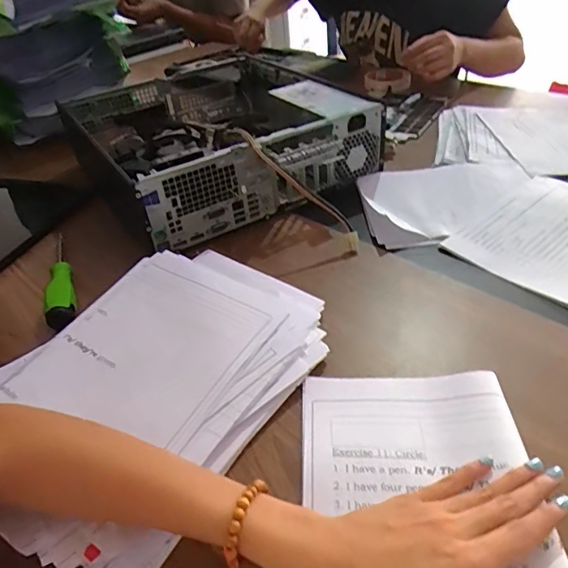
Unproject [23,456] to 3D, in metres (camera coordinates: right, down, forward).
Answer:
(-0.143, 0.095, 0.260)

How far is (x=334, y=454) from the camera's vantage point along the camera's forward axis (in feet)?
1.069

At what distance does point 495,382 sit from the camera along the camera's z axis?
35.3 cm

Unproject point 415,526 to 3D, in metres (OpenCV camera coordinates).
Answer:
(0.071, 0.131, 0.256)

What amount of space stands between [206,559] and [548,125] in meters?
0.719

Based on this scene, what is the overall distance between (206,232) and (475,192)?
0.327 meters

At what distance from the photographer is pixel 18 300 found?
1.648 ft

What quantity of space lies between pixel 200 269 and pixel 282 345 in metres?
0.122

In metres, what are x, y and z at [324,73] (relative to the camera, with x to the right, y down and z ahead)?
(0.085, -0.446, 0.999)

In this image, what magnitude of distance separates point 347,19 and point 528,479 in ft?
3.497

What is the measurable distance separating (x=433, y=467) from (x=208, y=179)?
1.174 ft

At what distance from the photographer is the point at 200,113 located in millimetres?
843

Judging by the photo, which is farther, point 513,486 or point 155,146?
point 155,146

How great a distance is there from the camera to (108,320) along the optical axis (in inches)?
16.23

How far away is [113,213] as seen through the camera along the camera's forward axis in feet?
1.895

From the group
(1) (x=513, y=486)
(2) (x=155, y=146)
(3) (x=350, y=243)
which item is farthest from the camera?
(2) (x=155, y=146)

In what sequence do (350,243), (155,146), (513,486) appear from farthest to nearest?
(155,146), (350,243), (513,486)

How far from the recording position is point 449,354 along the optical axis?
1.325 feet

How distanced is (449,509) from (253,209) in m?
0.390

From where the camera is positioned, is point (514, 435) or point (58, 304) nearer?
point (514, 435)

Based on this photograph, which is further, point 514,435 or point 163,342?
point 163,342

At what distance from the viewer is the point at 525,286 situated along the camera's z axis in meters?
0.453

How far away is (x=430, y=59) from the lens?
2.624 feet
